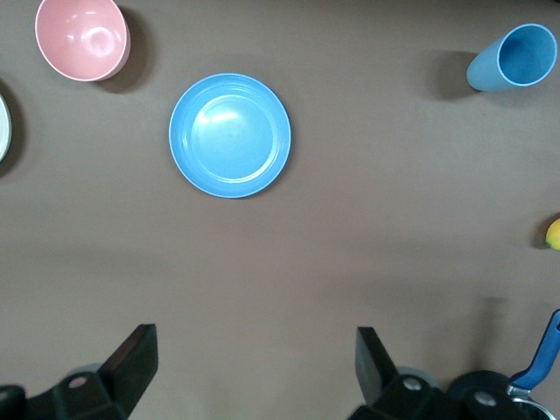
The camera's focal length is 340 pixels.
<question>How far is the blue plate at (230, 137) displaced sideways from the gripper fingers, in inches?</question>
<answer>About 2.8 inches to the left, I think.</answer>
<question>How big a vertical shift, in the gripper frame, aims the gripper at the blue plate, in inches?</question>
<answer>Roughly 5.3 inches up.</answer>
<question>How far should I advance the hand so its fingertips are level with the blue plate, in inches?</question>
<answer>That'd be 16.5 inches.</answer>
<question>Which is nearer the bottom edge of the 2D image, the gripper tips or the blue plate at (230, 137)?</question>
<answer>The gripper tips are nearer the bottom of the 2D image than the blue plate at (230, 137).</answer>
